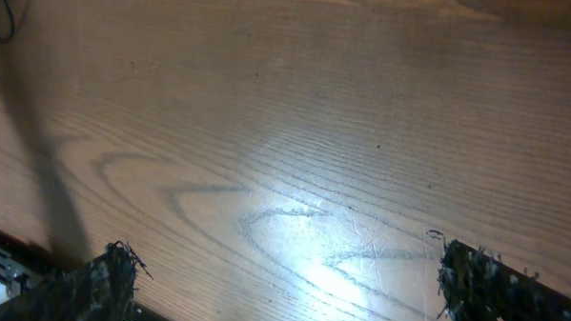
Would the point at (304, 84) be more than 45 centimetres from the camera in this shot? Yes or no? no
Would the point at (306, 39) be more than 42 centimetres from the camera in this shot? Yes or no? no
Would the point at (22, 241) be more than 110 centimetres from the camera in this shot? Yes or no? no
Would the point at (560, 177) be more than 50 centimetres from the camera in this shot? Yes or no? no
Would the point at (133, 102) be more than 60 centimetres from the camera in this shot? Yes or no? no
